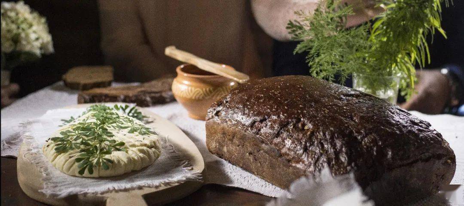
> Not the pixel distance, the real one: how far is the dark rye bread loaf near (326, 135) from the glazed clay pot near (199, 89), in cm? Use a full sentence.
The actual distance between the dark rye bread loaf near (326, 135) and the glazed clay pot near (199, 89) is close to 33.4 centimeters.
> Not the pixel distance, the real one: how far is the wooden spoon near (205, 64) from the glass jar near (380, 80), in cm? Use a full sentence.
The actual distance between the wooden spoon near (205, 64) and the glass jar near (380, 80) is close to 29.0 centimeters.
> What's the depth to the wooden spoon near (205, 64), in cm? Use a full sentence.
The wooden spoon near (205, 64) is at a depth of 108.5 centimeters.
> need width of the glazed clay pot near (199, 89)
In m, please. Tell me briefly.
The glazed clay pot near (199, 89) measures 0.108 meters across.
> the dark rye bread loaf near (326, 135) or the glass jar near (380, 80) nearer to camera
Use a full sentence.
Of the two, the dark rye bread loaf near (326, 135) and the glass jar near (380, 80), the one nearest the camera is the dark rye bread loaf.
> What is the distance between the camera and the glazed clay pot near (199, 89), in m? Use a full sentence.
Looking through the camera, the glazed clay pot near (199, 89) is about 1.074 meters away.
